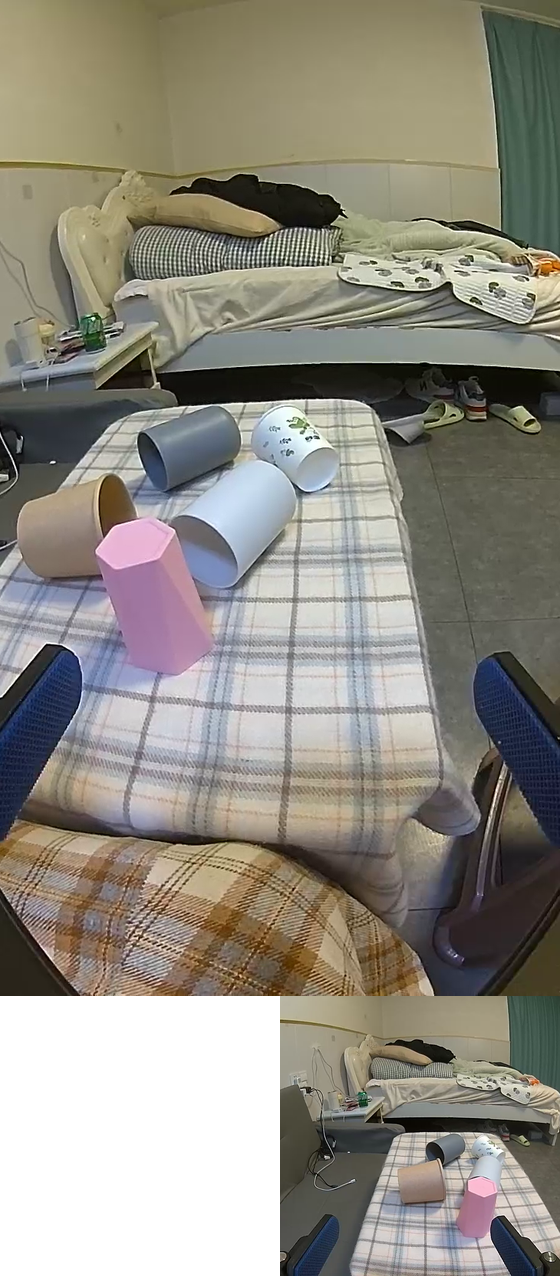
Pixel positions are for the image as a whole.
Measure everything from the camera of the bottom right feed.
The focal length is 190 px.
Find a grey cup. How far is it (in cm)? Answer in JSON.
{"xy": [445, 1149], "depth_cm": 48.7}
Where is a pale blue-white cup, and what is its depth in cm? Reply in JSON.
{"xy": [486, 1169], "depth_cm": 37.2}
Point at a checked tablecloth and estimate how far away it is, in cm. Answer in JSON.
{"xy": [421, 1248], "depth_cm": 29.8}
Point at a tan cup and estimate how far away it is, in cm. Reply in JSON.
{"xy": [421, 1181], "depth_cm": 35.7}
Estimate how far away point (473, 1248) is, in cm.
29.0
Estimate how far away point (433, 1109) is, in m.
1.65
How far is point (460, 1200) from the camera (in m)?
0.40
